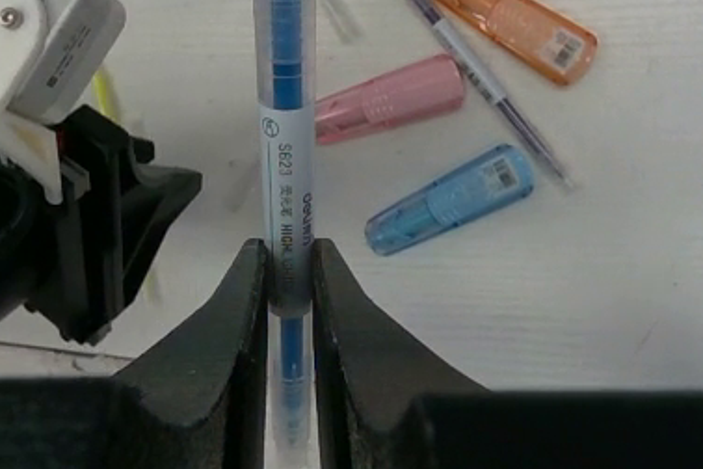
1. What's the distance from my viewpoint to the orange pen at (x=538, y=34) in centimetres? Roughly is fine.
33 cm.
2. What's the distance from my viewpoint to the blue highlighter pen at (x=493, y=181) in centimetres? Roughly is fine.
34 cm.
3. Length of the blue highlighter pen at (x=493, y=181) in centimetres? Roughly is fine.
9 cm.
